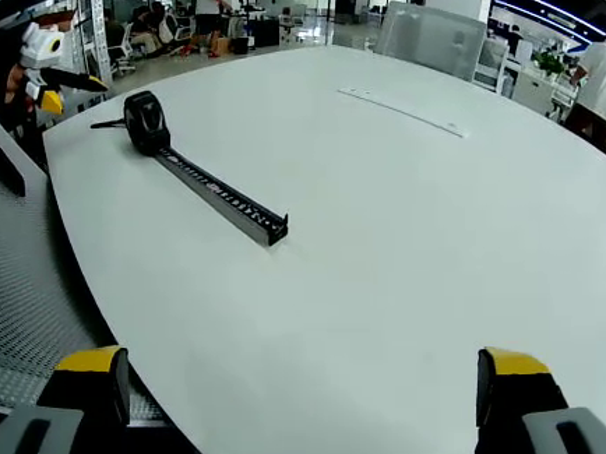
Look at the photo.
Prompt: What is the direct line distance between the spot at column 284, row 261 and the spot at column 508, row 66, in centimeters?
Response: 327.6cm.

Prompt: What is the direct line distance between the spot at column 338, row 415 and the spot at column 496, row 176, in centimeters?
Response: 42.3cm.

Prompt: What is the direct line distance between the spot at column 46, row 228 and the spot at column 367, row 327, in centimeters?
Response: 38.5cm.

Prompt: Estimate depth: the spot at column 492, row 347. Measure in centimeters.
Response: 20.0cm.

